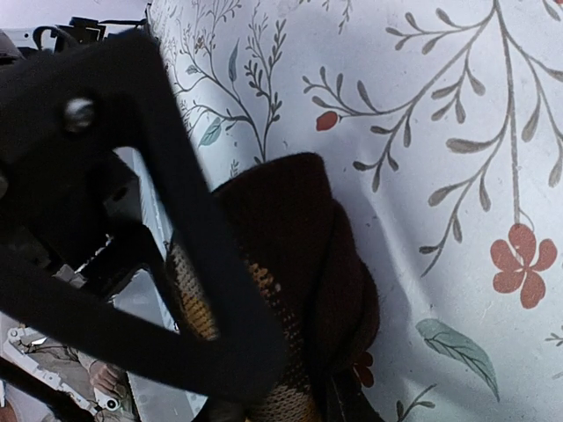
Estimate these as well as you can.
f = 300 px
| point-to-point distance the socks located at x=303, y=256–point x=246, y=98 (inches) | 4 |
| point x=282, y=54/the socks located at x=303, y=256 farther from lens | point x=282, y=54 |
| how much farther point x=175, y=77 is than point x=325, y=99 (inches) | 6 |
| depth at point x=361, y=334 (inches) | 3 |
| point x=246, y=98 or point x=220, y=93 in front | point x=246, y=98 |
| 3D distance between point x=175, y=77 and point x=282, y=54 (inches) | 7 |
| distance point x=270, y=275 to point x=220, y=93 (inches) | 5 |
